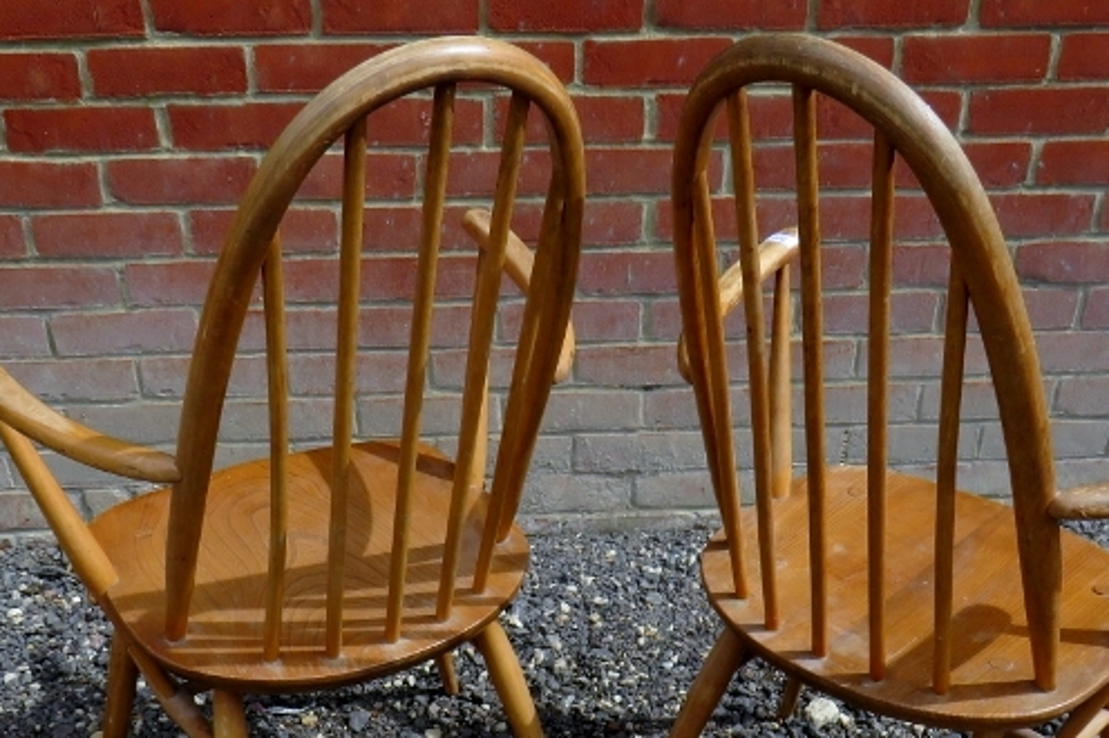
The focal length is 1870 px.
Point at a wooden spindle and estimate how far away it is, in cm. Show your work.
Location: (810, 349)
Edges: (806, 90), (819, 654)
Size in the image = sqrt((819 - 806)**2 + (654 - 90)**2) = 564 px
True size ~ 45.5 cm
Depth = focal length * true size / size in the image = 1870 * 45.5 / 564 = 150.9 cm
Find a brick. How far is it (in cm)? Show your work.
Location: (166, 70)
Edges: (88, 70), (247, 70)
Size in the image = 247 - 88 = 159 px
True size ~ 19.7 cm
Depth = focal length * true size / size in the image = 1870 * 19.7 / 159 = 231.7 cm
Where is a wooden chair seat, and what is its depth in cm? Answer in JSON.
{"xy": [908, 607], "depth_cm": 189.9}
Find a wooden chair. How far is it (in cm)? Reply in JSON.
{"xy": [343, 504], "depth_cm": 170.3}
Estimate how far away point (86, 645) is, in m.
2.539
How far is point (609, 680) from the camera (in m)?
2.494
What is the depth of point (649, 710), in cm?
243.9
